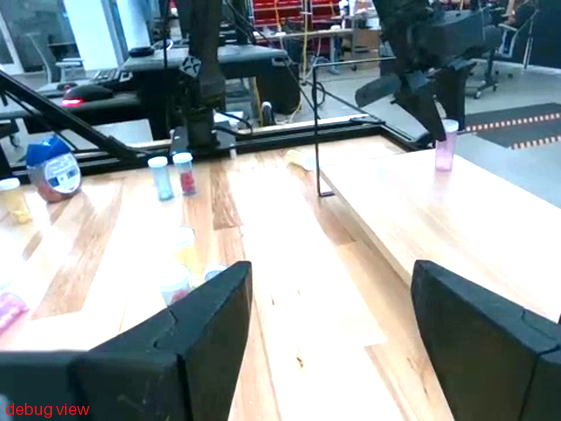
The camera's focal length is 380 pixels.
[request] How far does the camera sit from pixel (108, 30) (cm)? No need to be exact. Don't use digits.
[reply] Four hundred fifteen centimetres.
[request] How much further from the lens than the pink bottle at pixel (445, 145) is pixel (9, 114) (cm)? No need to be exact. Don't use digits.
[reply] Twenty-three centimetres.
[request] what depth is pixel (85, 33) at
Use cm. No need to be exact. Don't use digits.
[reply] Four hundred eleven centimetres.
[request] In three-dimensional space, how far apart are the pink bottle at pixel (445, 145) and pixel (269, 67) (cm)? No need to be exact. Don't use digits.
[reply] Seventy-three centimetres.
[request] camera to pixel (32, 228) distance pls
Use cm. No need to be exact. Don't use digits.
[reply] Fifty-four centimetres.
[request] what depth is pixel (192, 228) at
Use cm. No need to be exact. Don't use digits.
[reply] Fifty centimetres.
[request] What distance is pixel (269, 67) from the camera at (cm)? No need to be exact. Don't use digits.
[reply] One hundred seven centimetres.
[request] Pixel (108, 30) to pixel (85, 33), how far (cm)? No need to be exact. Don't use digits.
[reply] Twenty-two centimetres.
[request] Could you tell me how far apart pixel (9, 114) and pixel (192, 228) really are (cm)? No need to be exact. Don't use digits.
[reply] Forty-six centimetres.
